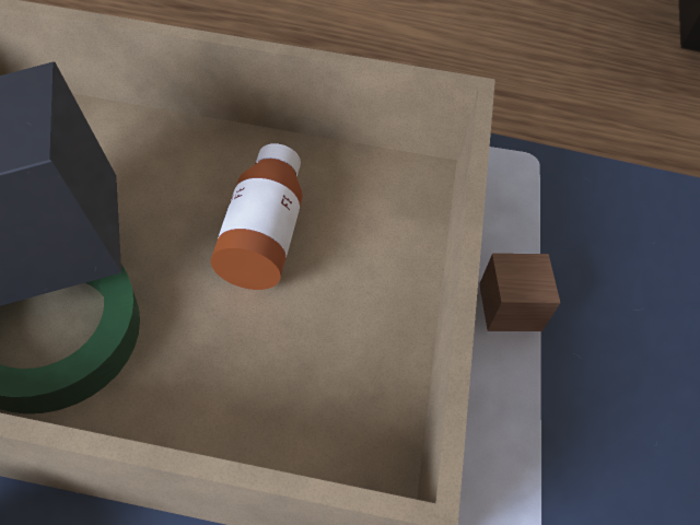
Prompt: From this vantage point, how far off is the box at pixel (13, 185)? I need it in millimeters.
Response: 344 millimetres

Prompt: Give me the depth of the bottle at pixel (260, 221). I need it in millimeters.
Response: 436 millimetres

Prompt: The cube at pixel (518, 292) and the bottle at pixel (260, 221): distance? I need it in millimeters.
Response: 163 millimetres

